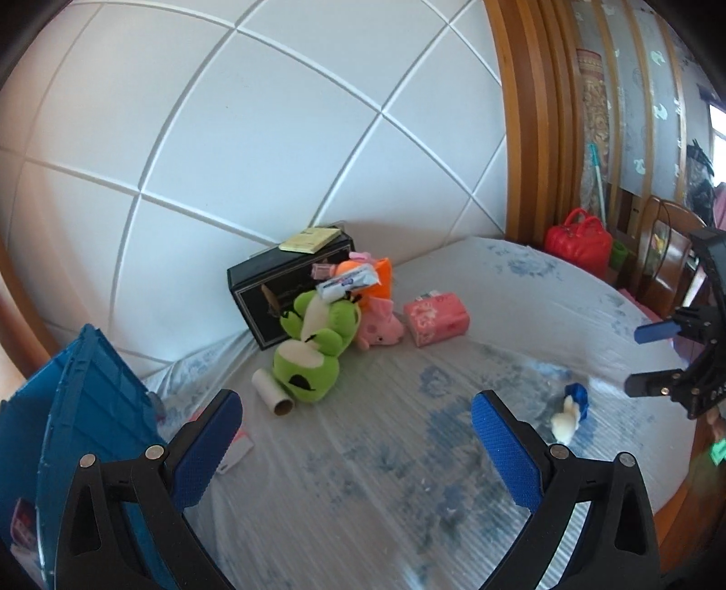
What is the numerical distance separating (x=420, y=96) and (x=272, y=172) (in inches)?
17.85

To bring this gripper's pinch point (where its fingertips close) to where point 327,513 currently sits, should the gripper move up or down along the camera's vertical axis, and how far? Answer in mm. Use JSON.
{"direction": "down", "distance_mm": 267}

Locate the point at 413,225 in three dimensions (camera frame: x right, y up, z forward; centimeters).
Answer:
(16.4, 25.3, 79.8)

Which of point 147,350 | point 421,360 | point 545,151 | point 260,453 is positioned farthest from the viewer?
point 545,151

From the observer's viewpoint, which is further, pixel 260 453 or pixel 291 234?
pixel 291 234

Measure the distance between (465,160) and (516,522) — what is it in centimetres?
92.4

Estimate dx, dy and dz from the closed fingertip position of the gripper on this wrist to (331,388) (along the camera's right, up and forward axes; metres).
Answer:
(-0.050, -0.115, 0.390)

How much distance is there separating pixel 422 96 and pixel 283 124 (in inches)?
15.26

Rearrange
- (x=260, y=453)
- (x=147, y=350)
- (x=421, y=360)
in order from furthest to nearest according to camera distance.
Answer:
1. (x=147, y=350)
2. (x=421, y=360)
3. (x=260, y=453)

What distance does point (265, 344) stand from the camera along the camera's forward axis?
63.1 cm

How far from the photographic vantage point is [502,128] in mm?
739

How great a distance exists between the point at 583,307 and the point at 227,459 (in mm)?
860

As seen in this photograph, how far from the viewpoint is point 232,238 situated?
595 mm

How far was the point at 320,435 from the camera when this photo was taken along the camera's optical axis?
443 millimetres

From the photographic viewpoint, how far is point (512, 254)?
76.2 cm

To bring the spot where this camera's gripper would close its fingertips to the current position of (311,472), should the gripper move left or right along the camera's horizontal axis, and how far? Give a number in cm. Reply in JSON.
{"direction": "left", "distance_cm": 7.4}

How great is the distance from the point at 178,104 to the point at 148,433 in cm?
63.1

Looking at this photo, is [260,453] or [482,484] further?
[260,453]

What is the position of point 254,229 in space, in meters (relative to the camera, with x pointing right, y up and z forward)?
(-0.244, 0.190, 0.610)

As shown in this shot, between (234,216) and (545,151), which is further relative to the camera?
(545,151)

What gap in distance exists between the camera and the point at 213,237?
1.880 ft

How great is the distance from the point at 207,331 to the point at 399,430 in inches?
21.90

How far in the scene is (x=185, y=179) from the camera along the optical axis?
0.47 m

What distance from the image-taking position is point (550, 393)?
404mm

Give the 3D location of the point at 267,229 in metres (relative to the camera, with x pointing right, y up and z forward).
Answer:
(-0.215, 0.193, 0.625)

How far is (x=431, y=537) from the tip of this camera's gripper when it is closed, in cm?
32.9

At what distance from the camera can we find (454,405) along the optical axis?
1.449 feet
